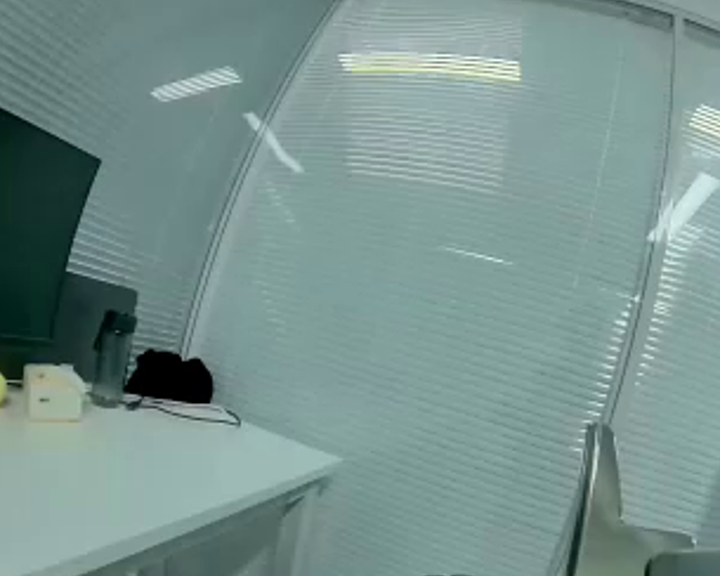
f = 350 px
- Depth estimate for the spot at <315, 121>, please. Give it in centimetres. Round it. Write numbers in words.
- One hundred nineteen centimetres.
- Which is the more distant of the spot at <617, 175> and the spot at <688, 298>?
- The spot at <617, 175>.
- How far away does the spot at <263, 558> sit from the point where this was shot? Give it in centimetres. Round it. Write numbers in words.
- Seventy-four centimetres.
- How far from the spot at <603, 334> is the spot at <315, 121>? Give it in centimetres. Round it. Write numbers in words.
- One hundred five centimetres.
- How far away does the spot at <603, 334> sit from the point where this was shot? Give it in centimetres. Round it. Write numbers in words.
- Sixty-eight centimetres.
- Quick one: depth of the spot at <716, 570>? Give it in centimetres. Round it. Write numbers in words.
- Seven centimetres.
